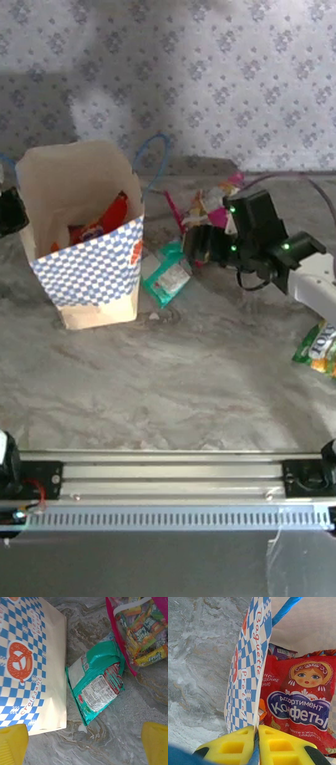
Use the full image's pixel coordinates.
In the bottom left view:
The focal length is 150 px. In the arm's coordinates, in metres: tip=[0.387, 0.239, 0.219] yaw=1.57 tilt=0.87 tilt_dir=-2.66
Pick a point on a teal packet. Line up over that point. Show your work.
Teal packet: at (96, 685)
Where the gripper would land: (139, 722)
Gap right in the picture ≈ -0.055 m
Gap up in the picture ≈ 0.063 m
Picture right, in the arm's axes = (cos(yaw), sin(yaw)) = (cos(1.57), sin(1.57)) = (0.001, 1.000)
Picture up, in the arm's axes = (-sin(yaw), cos(yaw)) = (-1.000, 0.001)
Move = gap right × picture right + gap up × picture up = -0.055 × (0.001, 1.000) + 0.063 × (-1.000, 0.001) = (-0.063, -0.055) m
Goal = tip + move = (0.387, 0.239) + (-0.063, -0.055) = (0.324, 0.184) m
Length of the move = √((-0.063)² + (-0.055)²) = 0.084 m
Lined up before the move (within 0.02 m)? 0.084 ≥ 0.02, so no
